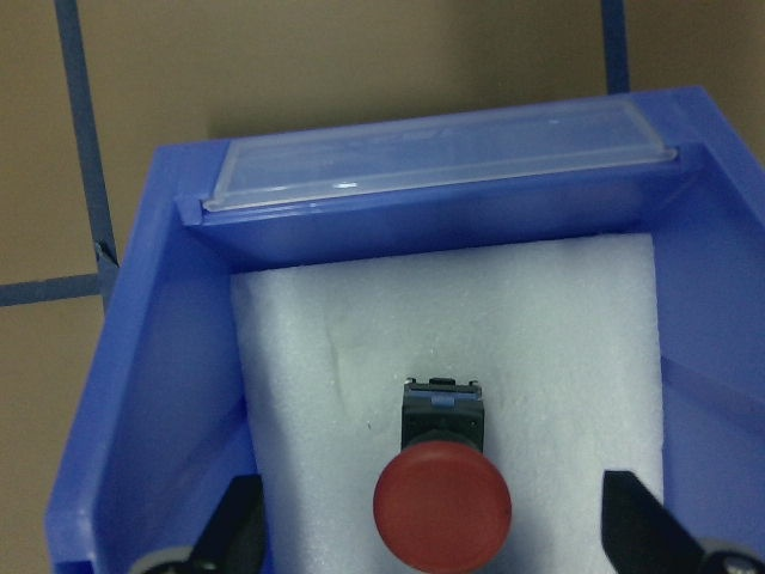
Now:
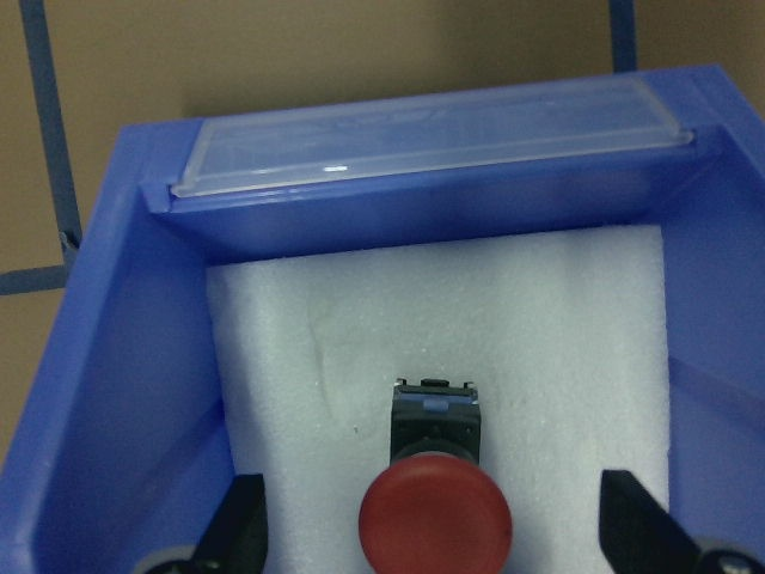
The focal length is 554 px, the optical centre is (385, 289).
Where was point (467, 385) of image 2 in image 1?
[472, 383]
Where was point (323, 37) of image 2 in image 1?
[337, 62]
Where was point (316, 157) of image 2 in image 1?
[333, 174]
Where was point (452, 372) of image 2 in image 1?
[458, 371]
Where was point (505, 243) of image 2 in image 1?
[506, 251]
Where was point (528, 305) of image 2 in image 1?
[529, 309]
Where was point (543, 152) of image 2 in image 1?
[539, 169]
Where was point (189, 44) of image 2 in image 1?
[214, 70]
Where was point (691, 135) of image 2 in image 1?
[675, 152]
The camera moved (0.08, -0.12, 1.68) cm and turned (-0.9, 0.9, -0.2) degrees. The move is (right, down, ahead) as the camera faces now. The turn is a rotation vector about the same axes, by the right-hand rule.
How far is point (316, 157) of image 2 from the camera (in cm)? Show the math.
In image 1: (333, 174)
Lens distortion: small
Corrected for the turn = (333, 174) rotated by (0.9, -0.9, 0.2) degrees = (324, 165)
Disparity in x = 324 - 316 = 8 px, too small to triangulate
Estimated depth ≈ 17.1 cm
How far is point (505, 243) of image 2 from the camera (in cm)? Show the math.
In image 1: (506, 251)
Lens distortion: small
Corrected for the turn = (506, 251) rotated by (0.9, -0.9, 0.2) degrees = (497, 243)
Disparity in x = 497 - 505 = -8 px, too small to triangulate
Estimated depth ≈ 20.7 cm
